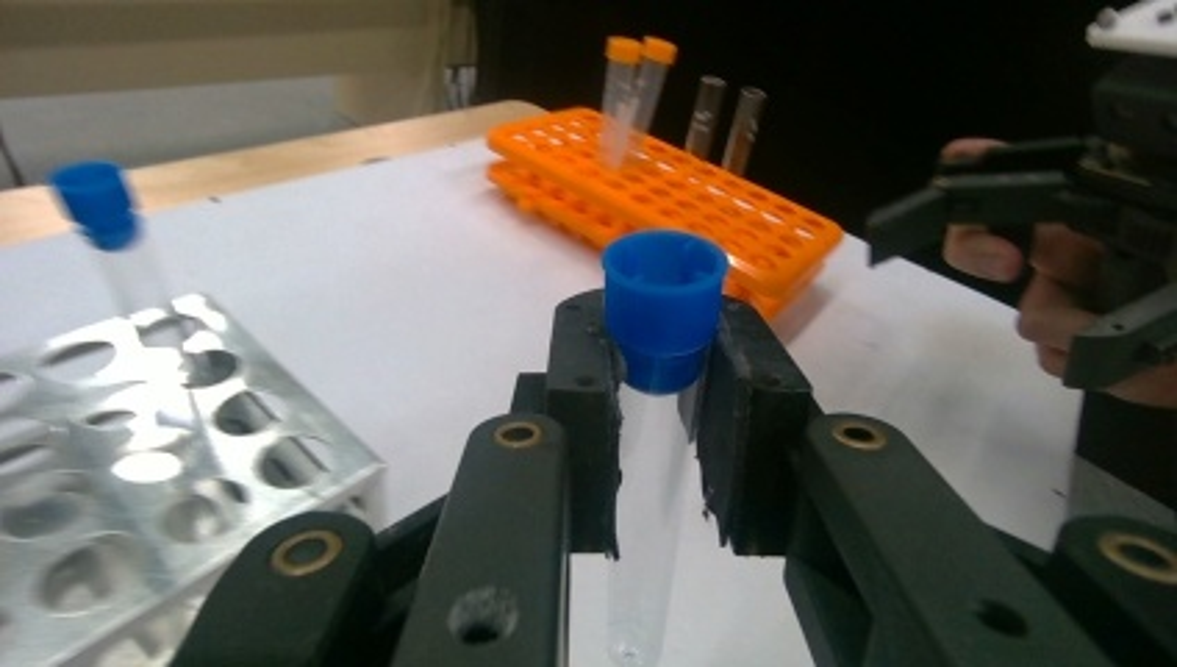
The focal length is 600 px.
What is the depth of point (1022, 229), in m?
0.264
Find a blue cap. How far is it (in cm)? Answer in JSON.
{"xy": [664, 265], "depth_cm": 9.8}
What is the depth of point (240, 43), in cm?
139.8
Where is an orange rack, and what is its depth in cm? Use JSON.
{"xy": [667, 190], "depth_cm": 41.3}
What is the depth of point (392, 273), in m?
0.362
